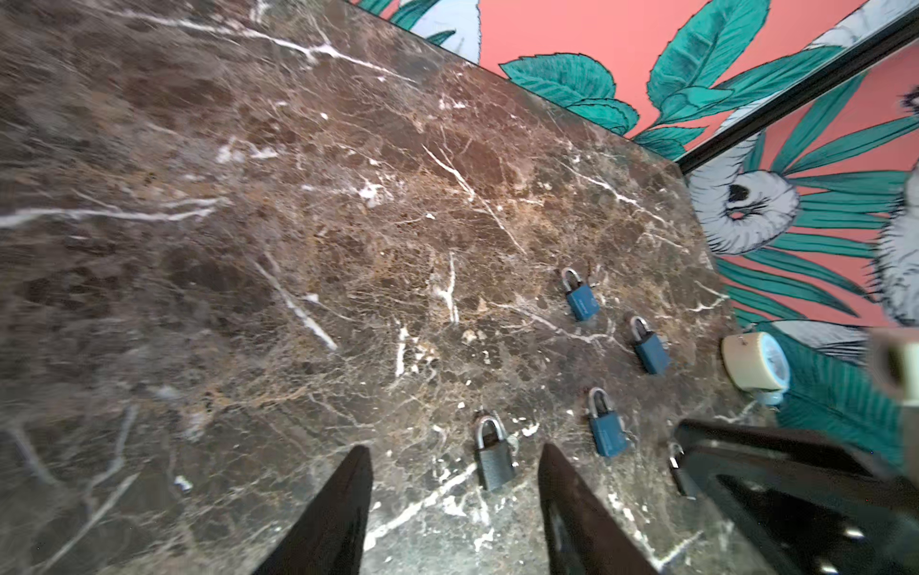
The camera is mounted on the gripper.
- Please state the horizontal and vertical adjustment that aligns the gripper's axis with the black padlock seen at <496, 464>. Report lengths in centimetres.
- Right 4.1 cm and down 16.3 cm
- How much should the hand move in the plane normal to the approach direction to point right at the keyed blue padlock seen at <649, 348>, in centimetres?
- Right 26.6 cm and down 18.0 cm
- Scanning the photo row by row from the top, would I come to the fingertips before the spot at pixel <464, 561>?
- Yes
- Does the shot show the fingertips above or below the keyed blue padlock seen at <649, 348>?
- Below
